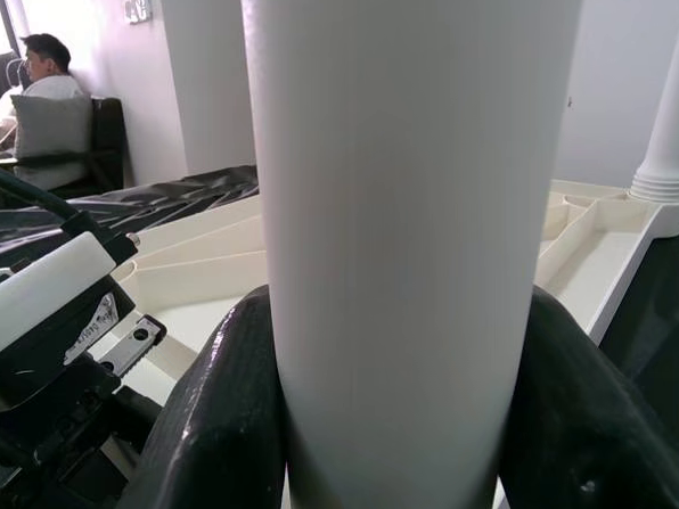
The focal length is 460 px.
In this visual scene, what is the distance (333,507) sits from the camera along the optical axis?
0.214 feet

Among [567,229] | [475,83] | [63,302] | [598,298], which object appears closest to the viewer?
[475,83]

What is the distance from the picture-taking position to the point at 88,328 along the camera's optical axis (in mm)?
133

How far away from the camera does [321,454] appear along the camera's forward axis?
0.206 ft

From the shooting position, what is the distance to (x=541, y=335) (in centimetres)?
6.4

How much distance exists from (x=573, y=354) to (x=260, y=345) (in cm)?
4.2

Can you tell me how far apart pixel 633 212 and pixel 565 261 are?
0.119 metres

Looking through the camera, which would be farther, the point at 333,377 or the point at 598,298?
the point at 598,298

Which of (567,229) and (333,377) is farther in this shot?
(567,229)

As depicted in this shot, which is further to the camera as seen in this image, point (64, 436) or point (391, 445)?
point (64, 436)

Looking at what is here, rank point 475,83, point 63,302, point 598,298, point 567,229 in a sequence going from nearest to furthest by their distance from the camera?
point 475,83 → point 63,302 → point 598,298 → point 567,229

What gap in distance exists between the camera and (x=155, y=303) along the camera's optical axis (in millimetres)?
333

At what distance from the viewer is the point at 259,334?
0.216 feet

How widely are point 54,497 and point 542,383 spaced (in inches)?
6.66

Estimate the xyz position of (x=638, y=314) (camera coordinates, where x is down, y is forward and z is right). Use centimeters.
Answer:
(4.5, 33.9, 22.2)

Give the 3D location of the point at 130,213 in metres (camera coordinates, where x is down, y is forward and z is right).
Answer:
(-0.053, 0.590, -0.270)

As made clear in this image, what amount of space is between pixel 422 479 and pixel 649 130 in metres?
0.623

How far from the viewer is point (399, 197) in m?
0.052

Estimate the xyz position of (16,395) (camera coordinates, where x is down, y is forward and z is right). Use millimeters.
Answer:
(35, 114, -81)

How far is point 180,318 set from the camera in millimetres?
325

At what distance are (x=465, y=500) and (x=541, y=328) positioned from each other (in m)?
0.027

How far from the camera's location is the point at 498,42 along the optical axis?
51 mm
